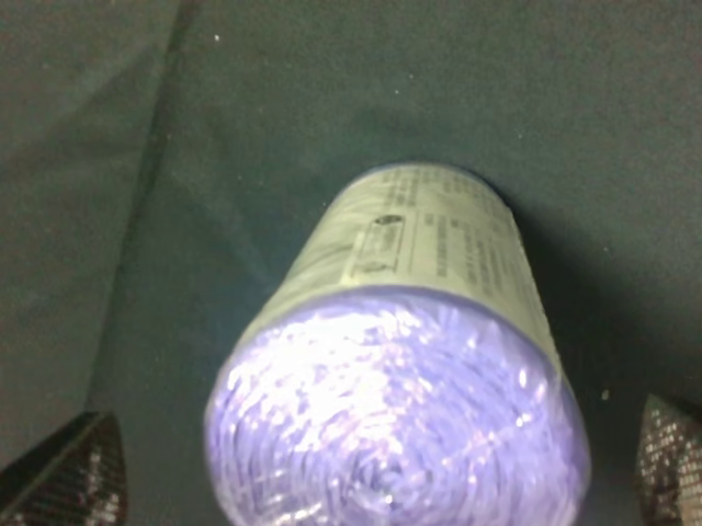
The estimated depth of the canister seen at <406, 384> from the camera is 10 centimetres.
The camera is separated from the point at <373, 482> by 11 centimetres.
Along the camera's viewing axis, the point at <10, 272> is 24 centimetres out.
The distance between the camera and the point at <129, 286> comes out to 24 centimetres.
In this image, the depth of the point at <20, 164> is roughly 22 centimetres.
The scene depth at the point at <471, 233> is 14 centimetres.
